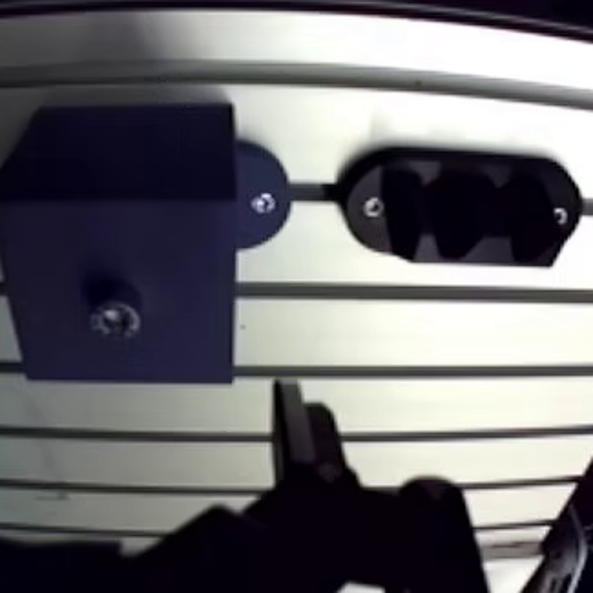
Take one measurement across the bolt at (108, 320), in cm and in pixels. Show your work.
Actual size ~ 1.6 cm
Edges: (90, 320), (141, 320)
Size in the image = 141 - 90 = 51 px
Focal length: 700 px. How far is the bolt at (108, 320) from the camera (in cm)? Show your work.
Depth = focal length * actual size / size in the image = 700 * 1.6 / 51 = 22.0 cm
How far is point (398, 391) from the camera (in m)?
0.35
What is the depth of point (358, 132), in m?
0.26
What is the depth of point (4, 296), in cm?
31.1
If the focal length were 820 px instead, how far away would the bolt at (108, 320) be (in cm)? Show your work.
Depth = focal length * actual size / size in the image = 820 * 1.6 / 51 = 25.7 cm
